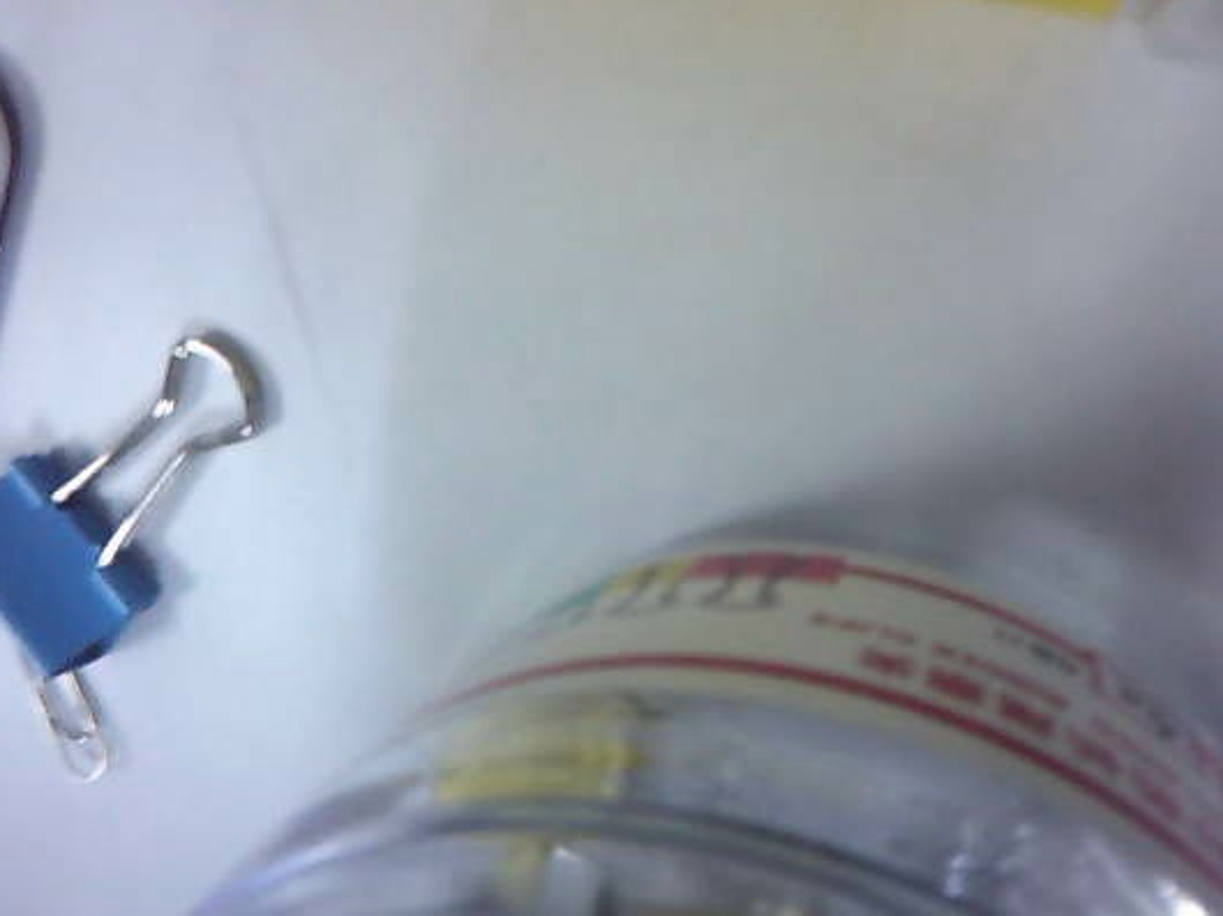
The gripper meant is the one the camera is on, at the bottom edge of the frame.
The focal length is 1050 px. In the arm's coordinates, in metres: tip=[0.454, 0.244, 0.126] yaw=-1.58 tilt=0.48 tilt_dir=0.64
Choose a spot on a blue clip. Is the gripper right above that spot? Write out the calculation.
Blue clip: at (40, 547)
Where the gripper would land: (658, 758)
Error right in the image ≈ -0.082 m
Error up in the image ≈ 0.020 m
Image right, in the arm's axes = (cos(yaw), sin(yaw)) = (cos(-1.58), sin(-1.58)) = (-0.009, -1.000)
Image up, in the arm's axes = (-sin(yaw), cos(yaw)) = (1.000, -0.009)
Move = error right × image right + error up × image up = -0.082 × (-0.009, -1.000) + 0.020 × (1.000, -0.009) = (0.021, 0.082) m
Target = tip + move = (0.454, 0.244) + (0.021, 0.082) = (0.475, 0.326) m
Distance to move = √(0.021² + 0.082²) = 0.085 m
Lined up (within 0.02 m)? 0.085 ≥ 0.02, so no
